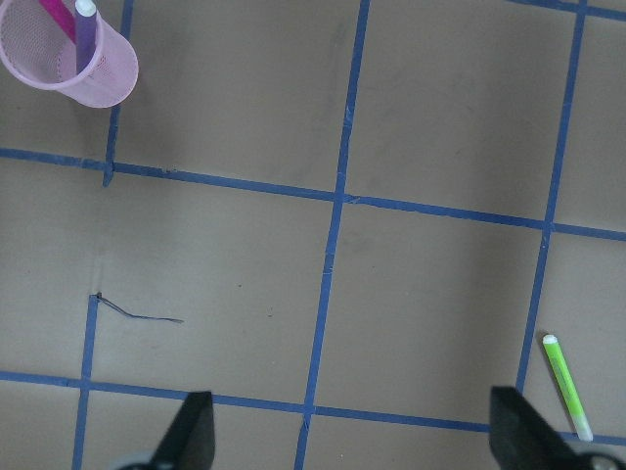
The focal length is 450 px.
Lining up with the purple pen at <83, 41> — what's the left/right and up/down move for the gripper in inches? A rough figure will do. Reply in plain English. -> To face the purple pen at <83, 41> head-on, the hand should translate 8 inches to the left and 8 inches up.
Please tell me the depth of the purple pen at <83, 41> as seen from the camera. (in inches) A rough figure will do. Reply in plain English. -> The photo places the purple pen at <83, 41> at a depth of 15 inches.
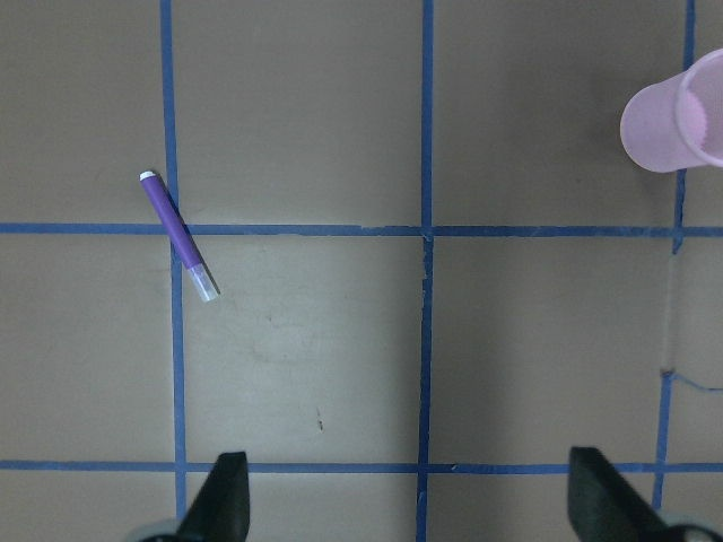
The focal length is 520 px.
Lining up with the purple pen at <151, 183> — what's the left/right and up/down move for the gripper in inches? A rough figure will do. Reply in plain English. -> To face the purple pen at <151, 183> head-on, the hand should translate 8 inches to the left and 4 inches up.
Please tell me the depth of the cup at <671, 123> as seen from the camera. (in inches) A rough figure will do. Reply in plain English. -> The photo places the cup at <671, 123> at a depth of 16 inches.
